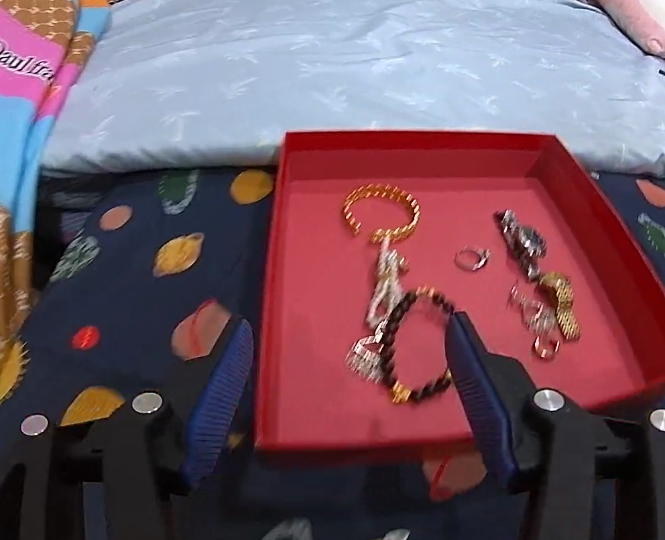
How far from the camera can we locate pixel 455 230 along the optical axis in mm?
305

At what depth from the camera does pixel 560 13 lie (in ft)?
2.354

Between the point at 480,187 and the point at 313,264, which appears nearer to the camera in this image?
the point at 313,264

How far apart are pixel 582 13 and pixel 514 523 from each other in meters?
1.073

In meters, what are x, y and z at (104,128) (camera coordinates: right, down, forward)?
(-0.224, -0.130, 0.340)

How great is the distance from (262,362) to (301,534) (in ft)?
0.294

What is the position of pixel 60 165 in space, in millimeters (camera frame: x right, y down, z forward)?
(-262, -90, 324)

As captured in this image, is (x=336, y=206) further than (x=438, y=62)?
No

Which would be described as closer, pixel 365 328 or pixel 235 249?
pixel 365 328

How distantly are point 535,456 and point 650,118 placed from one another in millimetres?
547

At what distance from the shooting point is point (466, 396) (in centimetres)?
9.6

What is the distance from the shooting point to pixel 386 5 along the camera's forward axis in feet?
2.009

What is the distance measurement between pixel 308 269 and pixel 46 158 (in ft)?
0.934

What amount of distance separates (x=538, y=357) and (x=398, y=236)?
0.131 metres

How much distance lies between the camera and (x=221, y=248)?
29.8 cm

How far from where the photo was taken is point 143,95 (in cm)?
37.8

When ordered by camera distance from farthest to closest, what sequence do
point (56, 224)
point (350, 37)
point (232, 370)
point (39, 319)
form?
point (350, 37)
point (56, 224)
point (39, 319)
point (232, 370)

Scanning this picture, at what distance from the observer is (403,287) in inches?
10.72

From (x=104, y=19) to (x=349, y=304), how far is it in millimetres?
663

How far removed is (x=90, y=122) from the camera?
349 mm

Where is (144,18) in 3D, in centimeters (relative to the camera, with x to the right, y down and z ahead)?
(-34.7, -43.7, 58.3)

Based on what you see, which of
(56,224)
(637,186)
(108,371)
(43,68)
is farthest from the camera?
(56,224)

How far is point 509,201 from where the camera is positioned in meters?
0.327
